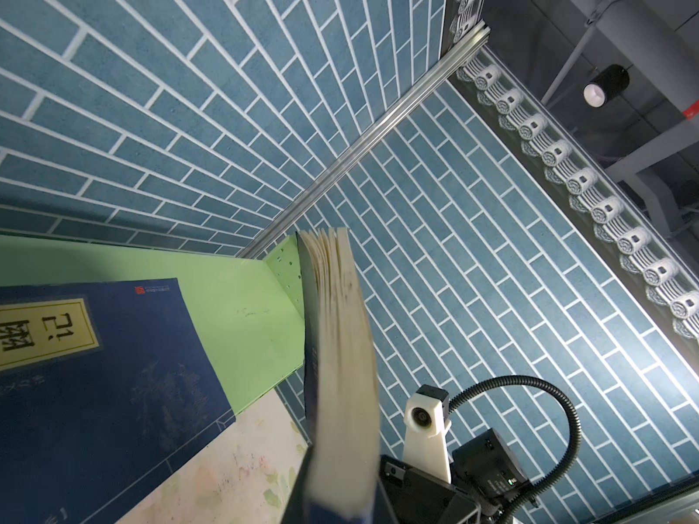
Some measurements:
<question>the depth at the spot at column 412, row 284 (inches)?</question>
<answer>30.8 in</answer>
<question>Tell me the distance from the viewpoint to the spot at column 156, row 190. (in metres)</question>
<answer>0.498 m</answer>
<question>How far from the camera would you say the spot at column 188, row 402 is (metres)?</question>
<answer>0.208 m</answer>
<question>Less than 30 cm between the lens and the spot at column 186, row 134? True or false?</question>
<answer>False</answer>
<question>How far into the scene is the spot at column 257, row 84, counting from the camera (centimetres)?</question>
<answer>47.3 cm</answer>
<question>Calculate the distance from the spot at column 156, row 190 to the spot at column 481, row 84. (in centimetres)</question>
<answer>75.5 cm</answer>
